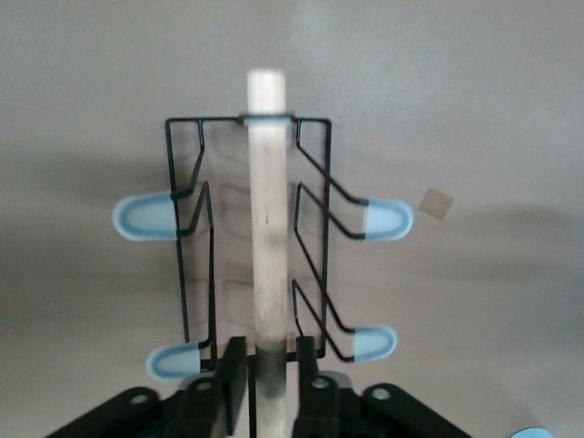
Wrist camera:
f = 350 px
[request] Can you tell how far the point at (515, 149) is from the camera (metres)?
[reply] 0.335 metres
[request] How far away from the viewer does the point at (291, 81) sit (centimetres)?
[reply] 28.8 centimetres
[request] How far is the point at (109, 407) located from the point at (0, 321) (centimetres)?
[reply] 28.4 centimetres
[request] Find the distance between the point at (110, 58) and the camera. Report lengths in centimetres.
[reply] 26.4 centimetres
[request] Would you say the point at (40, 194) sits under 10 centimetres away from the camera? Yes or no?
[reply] no
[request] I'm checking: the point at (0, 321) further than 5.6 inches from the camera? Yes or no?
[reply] yes
